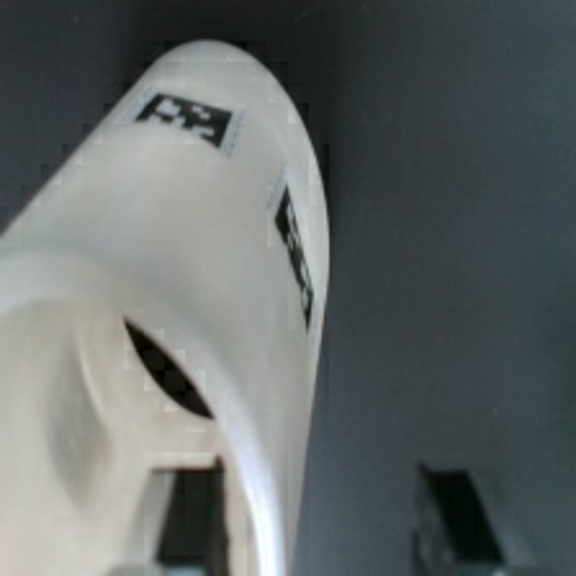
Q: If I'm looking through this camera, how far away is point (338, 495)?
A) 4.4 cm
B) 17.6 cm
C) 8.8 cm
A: B
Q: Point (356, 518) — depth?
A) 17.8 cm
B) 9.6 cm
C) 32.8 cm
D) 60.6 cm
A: A
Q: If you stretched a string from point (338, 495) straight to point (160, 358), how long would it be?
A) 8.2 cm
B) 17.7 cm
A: A
